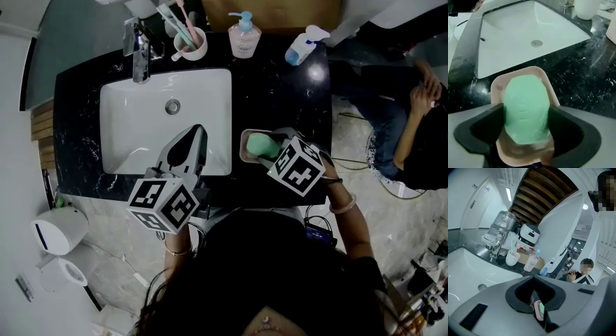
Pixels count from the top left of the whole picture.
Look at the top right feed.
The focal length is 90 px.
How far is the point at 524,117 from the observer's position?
0.11 meters

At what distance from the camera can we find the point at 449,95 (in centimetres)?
14.3

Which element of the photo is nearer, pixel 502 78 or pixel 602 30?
pixel 502 78

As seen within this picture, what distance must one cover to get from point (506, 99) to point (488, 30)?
1.169 feet

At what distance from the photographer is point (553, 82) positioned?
0.449ft

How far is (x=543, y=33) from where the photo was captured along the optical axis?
0.36 metres

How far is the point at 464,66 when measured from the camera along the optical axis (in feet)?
0.56

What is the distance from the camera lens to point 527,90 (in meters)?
0.11

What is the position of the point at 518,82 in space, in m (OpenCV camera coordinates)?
(-0.017, -0.002, 0.114)

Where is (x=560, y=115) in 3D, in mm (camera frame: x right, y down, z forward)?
(30, 34, 90)

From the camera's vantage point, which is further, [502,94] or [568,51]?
[568,51]

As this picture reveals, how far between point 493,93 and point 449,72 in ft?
0.54

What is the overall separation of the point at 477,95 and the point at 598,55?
0.24m

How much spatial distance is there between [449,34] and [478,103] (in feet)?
6.09

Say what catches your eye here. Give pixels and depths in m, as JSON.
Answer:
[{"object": "pink soap dish", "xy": [495, 90], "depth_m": 0.130}]

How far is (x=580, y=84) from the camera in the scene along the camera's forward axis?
13.0cm

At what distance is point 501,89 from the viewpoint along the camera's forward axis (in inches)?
5.27
